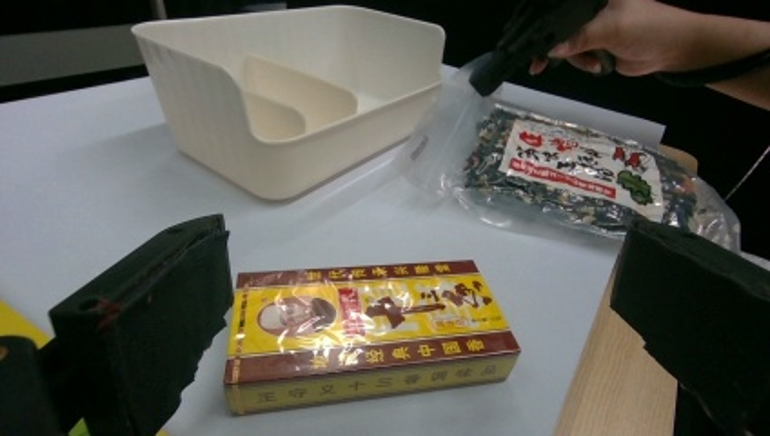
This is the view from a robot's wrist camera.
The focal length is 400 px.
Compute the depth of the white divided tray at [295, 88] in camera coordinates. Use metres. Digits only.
0.320
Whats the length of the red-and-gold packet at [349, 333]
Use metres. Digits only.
0.118
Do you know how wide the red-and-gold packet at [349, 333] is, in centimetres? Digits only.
6.0
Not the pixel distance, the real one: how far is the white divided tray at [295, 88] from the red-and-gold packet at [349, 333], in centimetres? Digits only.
22.6
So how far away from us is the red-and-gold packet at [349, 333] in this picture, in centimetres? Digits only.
16.5
